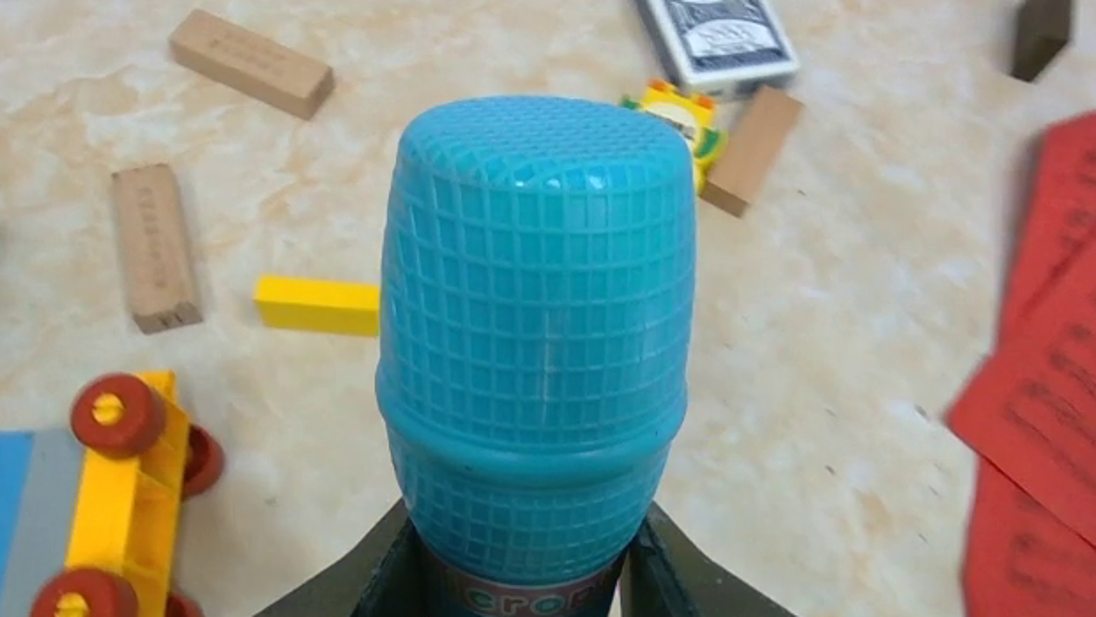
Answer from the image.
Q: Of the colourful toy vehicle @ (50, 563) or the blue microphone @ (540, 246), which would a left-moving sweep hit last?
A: the colourful toy vehicle
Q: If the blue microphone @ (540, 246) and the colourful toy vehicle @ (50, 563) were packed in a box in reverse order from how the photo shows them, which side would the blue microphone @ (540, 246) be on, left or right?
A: left
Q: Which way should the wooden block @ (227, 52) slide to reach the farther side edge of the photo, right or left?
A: right
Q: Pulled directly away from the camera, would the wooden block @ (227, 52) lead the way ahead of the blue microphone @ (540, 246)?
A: yes
